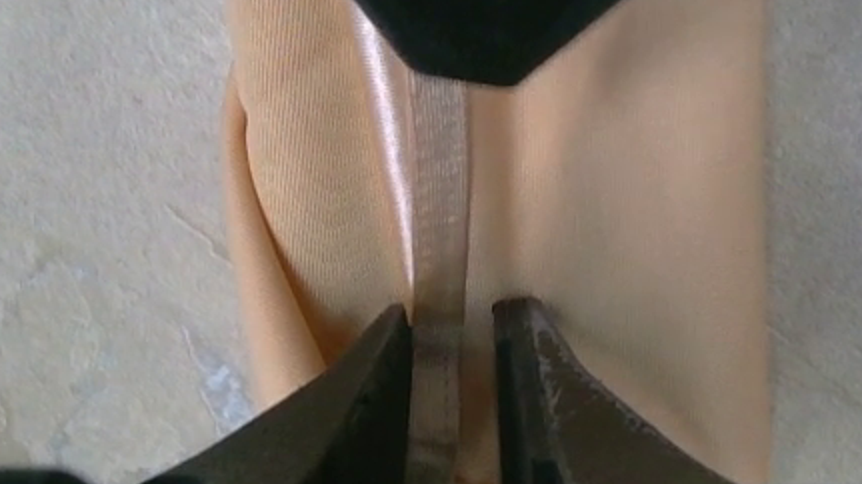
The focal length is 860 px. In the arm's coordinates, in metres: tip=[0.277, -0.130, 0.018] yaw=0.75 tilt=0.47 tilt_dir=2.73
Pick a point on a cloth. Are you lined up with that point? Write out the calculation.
Cloth: at (619, 145)
Spot straight below the gripper: (465, 319)
Gap right in the image ≈ 0.024 m
Gap up in the image ≈ 0.034 m
Image right, in the arm's axes = (cos(yaw), sin(yaw)) = (cos(0.75), sin(0.75)) = (0.732, 0.682)
Image up, in the arm's axes = (-sin(yaw), cos(yaw)) = (-0.682, 0.732)
Move = gap right · image right + gap up · image up = 0.024 · (0.732, 0.682) + 0.034 · (-0.682, 0.732) = (-0.006, 0.041) m
Target = tip + move = (0.277, -0.130) + (-0.006, 0.041) = (0.271, -0.089) m
Distance to move = √((-0.006)² + 0.041²) = 0.041 m
Lined up (within 0.02 m)? 0.041 ≥ 0.02, so no
